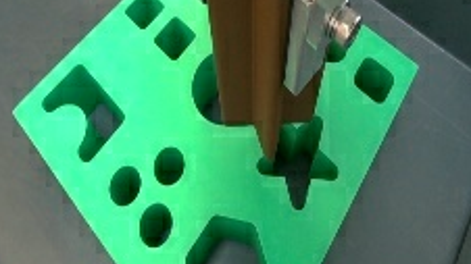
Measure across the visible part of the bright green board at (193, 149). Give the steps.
Physical span ≈ 23.8 cm
Opposite edges: (48, 76), (340, 223)
Span in the image = √((340 − 48)² + (223 − 76)²) = 327 px
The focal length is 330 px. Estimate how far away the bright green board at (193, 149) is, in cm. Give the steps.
Depth = focal length × physical span ÷ span in the image = 330 × 23.8 ÷ 327 = 24.0 cm
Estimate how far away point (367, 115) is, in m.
0.24
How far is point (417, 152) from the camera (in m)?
0.28
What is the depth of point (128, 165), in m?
0.23
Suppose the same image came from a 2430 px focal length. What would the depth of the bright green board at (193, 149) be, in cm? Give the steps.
Depth = focal length × physical span ÷ span in the image = 2430 × 23.8 ÷ 327 = 176.9 cm
